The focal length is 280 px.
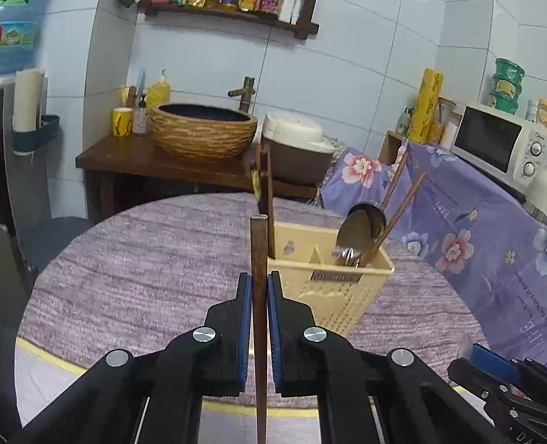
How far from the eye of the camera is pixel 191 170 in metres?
0.795

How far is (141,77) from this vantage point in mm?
974

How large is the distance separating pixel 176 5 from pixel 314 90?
27.96 inches

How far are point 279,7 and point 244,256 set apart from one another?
3.222ft

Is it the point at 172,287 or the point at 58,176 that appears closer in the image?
the point at 172,287

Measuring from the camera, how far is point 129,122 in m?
0.957

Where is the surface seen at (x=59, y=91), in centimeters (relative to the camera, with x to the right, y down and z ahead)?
(-68.6, -41.3, 63.9)

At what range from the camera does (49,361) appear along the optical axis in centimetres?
21.6

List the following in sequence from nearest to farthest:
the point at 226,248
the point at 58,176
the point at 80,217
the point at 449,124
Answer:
the point at 226,248
the point at 58,176
the point at 80,217
the point at 449,124

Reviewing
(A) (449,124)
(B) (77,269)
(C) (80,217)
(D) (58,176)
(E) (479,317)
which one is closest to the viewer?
(B) (77,269)

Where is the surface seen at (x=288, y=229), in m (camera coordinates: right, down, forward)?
(0.016, 0.008, 0.311)

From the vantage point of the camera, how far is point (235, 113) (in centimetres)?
104.9

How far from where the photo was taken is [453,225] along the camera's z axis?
83.7cm

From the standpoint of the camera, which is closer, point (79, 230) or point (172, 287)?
point (172, 287)

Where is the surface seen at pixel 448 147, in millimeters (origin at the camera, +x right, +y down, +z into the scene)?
(759, -307, 1015)

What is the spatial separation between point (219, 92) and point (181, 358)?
4.006 ft

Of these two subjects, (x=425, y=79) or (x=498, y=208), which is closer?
(x=498, y=208)

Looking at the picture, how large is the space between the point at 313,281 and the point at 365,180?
70.3cm

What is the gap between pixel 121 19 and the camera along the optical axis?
72.9cm

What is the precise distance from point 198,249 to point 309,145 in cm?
47.6

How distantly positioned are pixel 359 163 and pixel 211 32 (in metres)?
0.812

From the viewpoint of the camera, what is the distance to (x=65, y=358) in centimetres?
23.0

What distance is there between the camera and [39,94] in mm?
488
